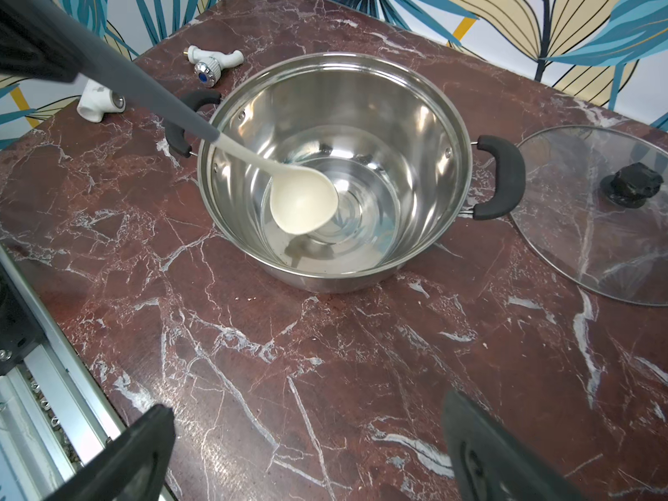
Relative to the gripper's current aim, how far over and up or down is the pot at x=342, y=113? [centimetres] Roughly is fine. 4 to the right / 7 up
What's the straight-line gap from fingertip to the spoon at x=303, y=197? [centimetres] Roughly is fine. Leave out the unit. 24
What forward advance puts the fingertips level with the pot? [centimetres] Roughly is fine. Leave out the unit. 33
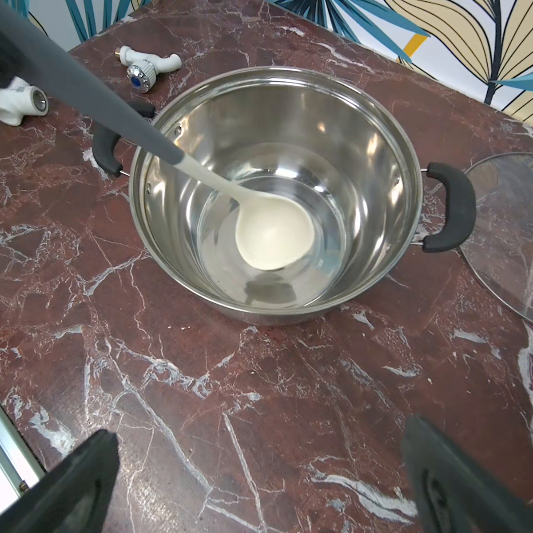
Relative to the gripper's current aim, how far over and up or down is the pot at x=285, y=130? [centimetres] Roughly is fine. 3 to the right / 6 up
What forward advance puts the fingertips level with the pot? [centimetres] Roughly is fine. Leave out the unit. 32
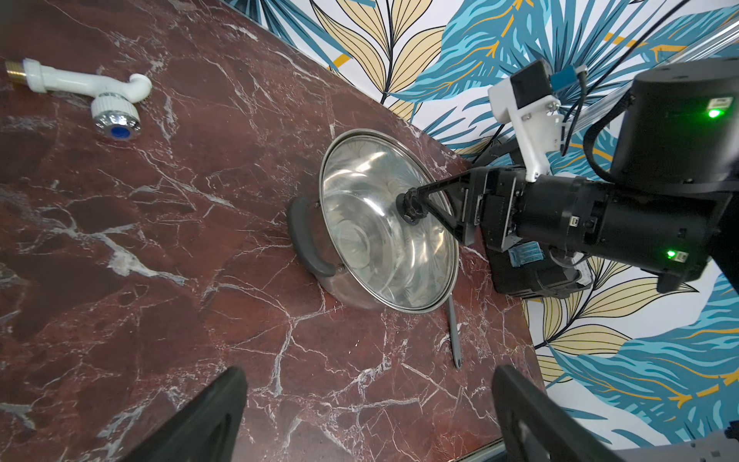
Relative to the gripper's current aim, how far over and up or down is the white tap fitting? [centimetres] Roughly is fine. 27 to the left / 8 up
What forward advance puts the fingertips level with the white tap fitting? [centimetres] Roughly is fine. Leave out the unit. 24
